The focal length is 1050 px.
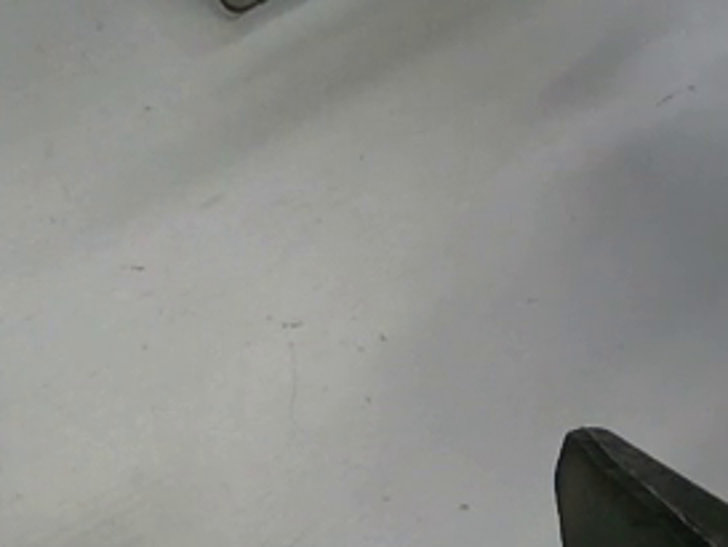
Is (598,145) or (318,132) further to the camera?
(598,145)

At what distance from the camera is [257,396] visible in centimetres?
35.5

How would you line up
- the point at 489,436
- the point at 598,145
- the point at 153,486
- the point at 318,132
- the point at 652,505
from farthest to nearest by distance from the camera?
1. the point at 598,145
2. the point at 318,132
3. the point at 489,436
4. the point at 153,486
5. the point at 652,505

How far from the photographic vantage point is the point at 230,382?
0.355 meters

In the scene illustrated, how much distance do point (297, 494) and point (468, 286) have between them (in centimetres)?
10.2

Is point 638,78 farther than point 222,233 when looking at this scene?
Yes

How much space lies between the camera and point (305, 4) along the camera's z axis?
423mm

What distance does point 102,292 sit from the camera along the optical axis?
0.355m

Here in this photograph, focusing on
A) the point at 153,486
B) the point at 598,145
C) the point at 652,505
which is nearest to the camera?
the point at 652,505

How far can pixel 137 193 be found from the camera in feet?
1.223

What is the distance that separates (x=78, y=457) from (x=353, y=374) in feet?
0.322

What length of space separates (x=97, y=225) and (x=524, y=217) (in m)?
0.161

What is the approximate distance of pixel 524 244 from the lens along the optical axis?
1.330ft

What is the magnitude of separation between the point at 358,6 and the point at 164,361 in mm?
170

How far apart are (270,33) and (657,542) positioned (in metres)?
0.336

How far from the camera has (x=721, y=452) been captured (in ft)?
1.287

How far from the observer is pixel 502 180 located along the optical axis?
41.4 cm

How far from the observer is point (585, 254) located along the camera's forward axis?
410mm

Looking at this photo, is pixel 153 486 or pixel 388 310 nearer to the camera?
pixel 153 486

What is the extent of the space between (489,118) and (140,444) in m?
0.190

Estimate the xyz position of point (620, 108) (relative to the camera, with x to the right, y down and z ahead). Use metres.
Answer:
(0.105, -0.068, 0.442)

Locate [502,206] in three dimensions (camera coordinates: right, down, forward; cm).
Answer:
(5.3, -2.5, 40.9)

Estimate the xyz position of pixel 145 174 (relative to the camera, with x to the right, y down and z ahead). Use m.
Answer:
(-0.079, -0.035, 0.376)
